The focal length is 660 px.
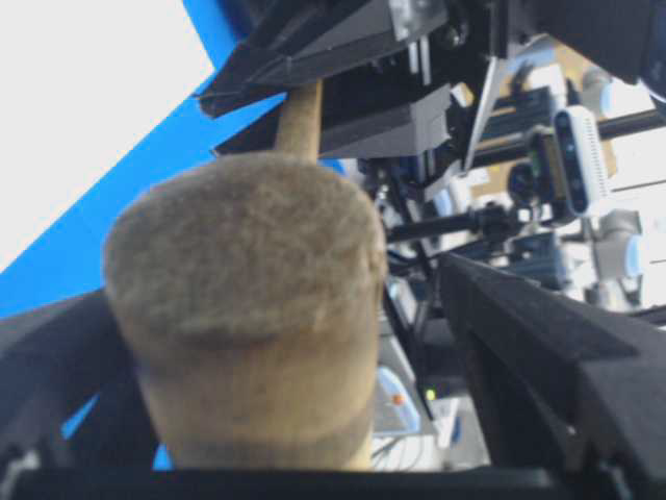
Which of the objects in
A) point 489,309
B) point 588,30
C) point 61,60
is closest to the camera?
point 489,309

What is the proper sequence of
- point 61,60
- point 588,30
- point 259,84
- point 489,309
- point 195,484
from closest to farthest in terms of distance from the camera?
point 195,484 → point 489,309 → point 259,84 → point 588,30 → point 61,60

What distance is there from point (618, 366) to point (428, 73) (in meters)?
0.202

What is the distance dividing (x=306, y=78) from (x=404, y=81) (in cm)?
6.9

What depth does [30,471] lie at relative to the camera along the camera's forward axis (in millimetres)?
86

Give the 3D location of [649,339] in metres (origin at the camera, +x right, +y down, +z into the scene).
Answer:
(0.050, 0.014, 0.100)

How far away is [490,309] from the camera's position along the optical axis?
0.413 feet

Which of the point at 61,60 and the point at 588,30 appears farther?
the point at 61,60

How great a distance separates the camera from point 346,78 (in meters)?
0.278

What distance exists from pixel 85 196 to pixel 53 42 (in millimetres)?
96

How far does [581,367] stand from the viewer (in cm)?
9.1

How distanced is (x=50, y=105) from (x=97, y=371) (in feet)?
1.086

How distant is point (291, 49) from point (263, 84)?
15mm

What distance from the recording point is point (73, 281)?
15.09 inches

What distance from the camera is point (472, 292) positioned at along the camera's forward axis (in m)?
0.137

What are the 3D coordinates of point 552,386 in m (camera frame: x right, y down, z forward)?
(0.034, 0.021, 0.098)

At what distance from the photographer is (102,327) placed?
0.109 m

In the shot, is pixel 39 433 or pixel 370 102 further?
pixel 370 102

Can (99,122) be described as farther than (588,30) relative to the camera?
Yes

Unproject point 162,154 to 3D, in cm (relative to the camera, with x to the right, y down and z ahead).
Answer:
(-11.7, -6.7, 48.5)

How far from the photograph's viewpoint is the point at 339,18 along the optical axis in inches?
8.46

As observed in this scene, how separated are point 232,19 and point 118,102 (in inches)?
8.06

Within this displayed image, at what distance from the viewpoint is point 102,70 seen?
43.8 cm
